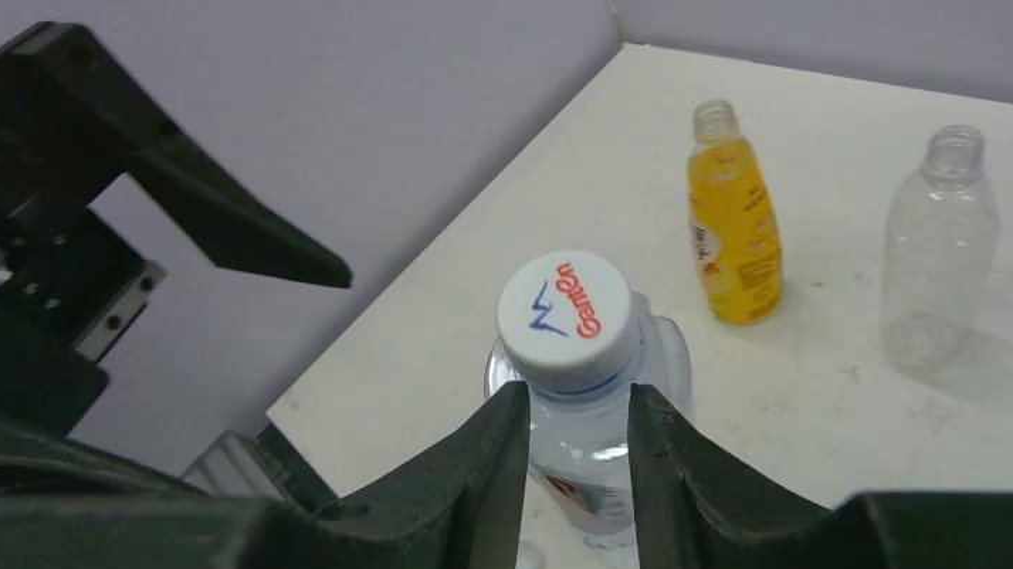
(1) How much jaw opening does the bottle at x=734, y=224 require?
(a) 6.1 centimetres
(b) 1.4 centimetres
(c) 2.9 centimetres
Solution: a
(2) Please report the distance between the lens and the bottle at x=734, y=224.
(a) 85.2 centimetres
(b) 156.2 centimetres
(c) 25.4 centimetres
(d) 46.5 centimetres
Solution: d
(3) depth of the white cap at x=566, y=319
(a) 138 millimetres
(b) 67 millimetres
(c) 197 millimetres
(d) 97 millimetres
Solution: a
